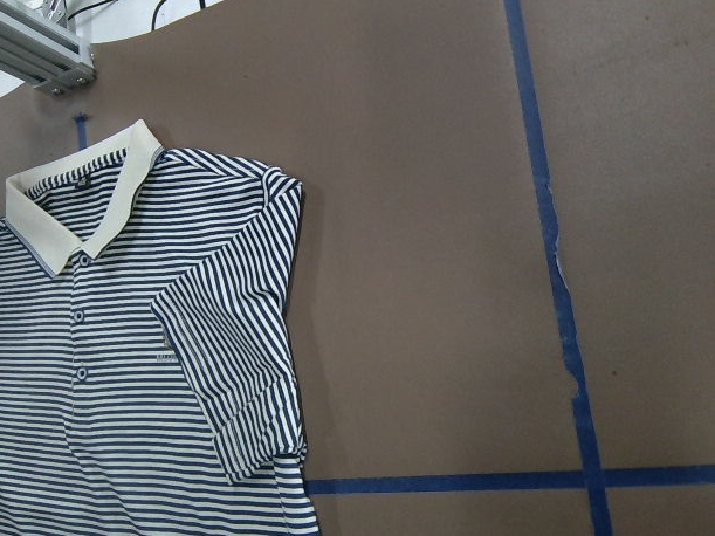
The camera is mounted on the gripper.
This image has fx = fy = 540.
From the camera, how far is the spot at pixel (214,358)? Around 41.8 centimetres.
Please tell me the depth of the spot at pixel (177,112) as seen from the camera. Around 47.5 centimetres.
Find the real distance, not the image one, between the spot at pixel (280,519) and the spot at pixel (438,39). Around 35.5 centimetres.
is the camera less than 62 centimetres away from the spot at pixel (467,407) Yes.
